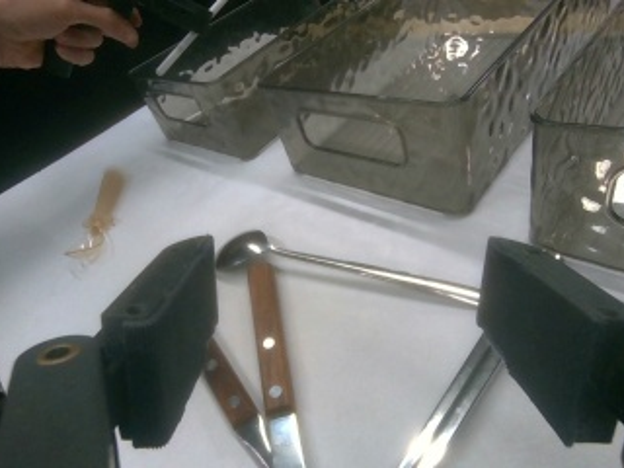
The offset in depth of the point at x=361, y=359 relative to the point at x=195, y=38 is -25.6 cm.
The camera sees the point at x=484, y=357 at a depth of 18.7 cm.
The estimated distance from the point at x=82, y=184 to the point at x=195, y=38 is 20.0 cm.
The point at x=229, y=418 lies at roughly 19.1 cm from the camera.
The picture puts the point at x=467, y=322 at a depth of 20.5 cm.
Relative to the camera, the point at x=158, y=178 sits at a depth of 40.5 cm.
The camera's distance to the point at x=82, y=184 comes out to 44.5 cm.
